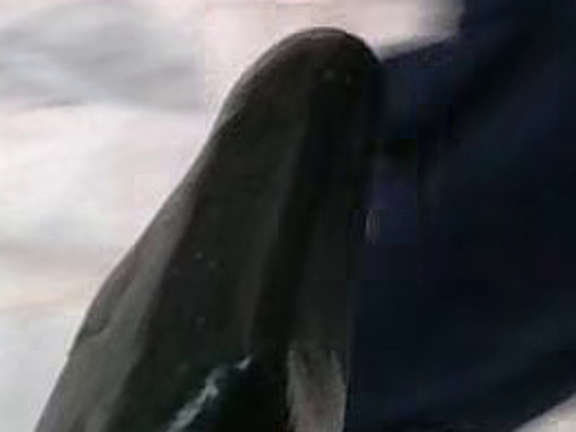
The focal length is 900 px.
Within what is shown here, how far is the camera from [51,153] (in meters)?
0.923

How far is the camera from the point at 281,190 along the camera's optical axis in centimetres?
6.8

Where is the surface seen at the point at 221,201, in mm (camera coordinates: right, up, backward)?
(-5, 1, -67)

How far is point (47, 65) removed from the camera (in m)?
0.946

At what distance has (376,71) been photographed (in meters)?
0.091

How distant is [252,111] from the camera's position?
7.9 cm

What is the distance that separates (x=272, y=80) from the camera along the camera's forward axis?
8.3 centimetres

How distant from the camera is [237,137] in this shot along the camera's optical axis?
74 mm

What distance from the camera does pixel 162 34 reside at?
0.967 meters

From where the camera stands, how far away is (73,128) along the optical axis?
93.1 cm

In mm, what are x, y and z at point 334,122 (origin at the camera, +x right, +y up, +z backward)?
(4, 8, -77)
